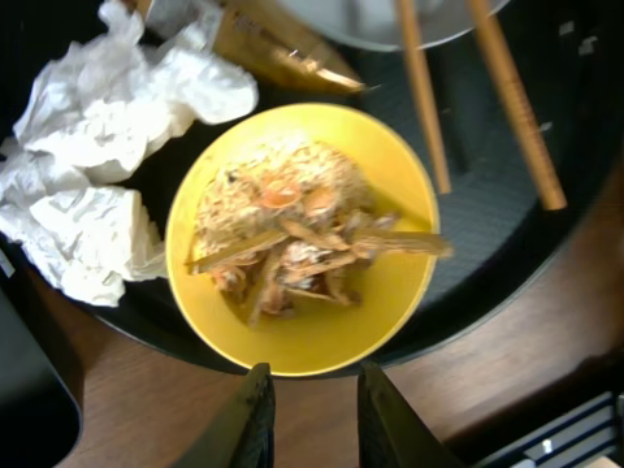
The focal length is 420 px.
Depth to the spot at (432,94), please. Report lengths in centimetres.
23.1 cm
Distance from the spot at (602,441) to the spot at (96,72) in centimetres?
40.5 cm
For the spot at (167,398) and the spot at (96,72), how much farther from the camera is the first in centimetres?
7.7 cm
Compared with the spot at (602,441), is the spot at (406,24) closer to the camera?
yes
